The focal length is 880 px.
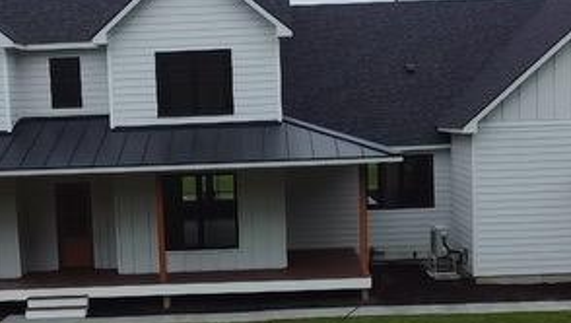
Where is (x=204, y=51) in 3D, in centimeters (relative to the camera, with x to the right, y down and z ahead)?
(-174, -235, 1908)

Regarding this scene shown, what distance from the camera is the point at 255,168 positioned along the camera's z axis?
17817mm

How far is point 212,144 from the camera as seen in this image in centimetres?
1814

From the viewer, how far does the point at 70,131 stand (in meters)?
19.1

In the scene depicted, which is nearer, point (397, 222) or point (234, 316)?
point (234, 316)

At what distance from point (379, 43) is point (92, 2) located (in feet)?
25.5

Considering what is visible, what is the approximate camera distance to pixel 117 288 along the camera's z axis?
17571 mm

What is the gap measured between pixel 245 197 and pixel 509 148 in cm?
568

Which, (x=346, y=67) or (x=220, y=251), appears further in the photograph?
(x=346, y=67)

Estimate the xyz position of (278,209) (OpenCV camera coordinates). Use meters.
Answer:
(-0.15, 1.03, 18.98)

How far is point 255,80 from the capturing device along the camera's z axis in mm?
19226

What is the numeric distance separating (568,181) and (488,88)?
299 centimetres

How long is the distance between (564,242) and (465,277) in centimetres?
223

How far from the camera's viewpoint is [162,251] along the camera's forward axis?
17.6 meters

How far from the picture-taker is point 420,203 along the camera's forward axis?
21.8 meters

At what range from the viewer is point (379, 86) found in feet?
75.3

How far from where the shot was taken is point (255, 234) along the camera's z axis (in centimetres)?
1894

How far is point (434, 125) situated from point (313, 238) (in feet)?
13.3

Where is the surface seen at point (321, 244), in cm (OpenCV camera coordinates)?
(88, 204, 2161)

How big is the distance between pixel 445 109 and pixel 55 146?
9.64 metres

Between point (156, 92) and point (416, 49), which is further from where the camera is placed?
point (416, 49)
